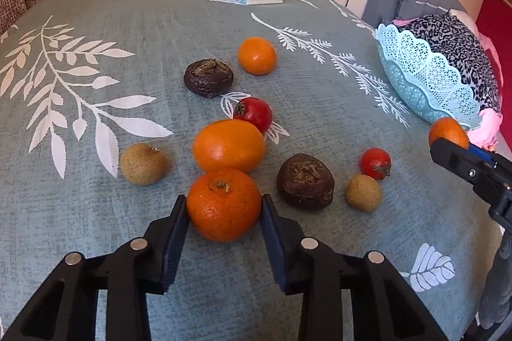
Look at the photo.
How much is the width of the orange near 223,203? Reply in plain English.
From the image, the width of the orange near 223,203 is estimated at 36 mm.
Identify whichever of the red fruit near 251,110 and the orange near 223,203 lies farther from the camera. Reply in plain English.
For the red fruit near 251,110 versus the orange near 223,203, the deeper object is the red fruit.
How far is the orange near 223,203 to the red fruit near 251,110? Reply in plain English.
The orange near 223,203 and the red fruit near 251,110 sit about 77 mm from each other.
